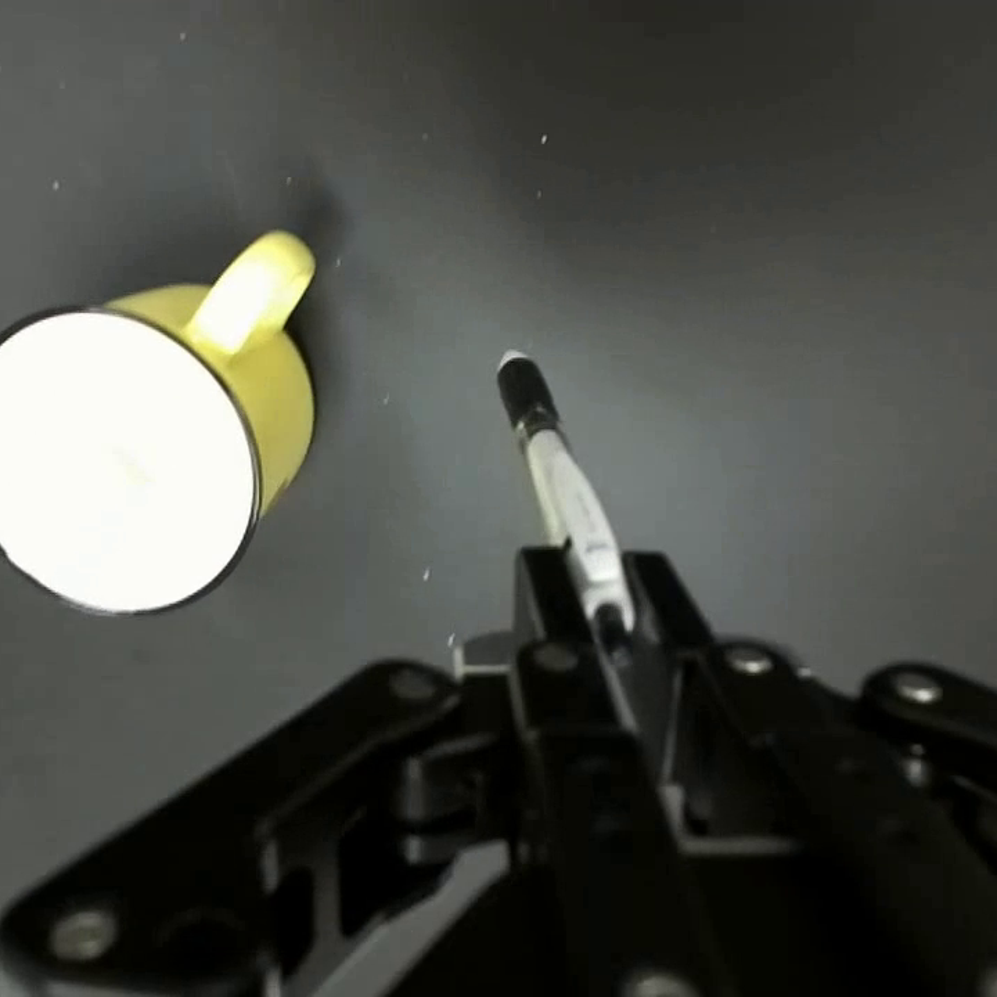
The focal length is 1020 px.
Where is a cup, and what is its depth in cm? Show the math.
Location: (137, 396)
Opposite edges: (112, 301), (213, 587)
Size in pixels = sqrt((213 - 112)**2 + (587 - 301)**2) = 303 px
Real size ~ 8.9 cm
Depth = focal length * real size / size in pixels = 1020 * 8.9 / 303 = 30.0 cm
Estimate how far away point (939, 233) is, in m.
0.32
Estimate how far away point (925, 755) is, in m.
0.12
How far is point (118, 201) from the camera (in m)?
0.36
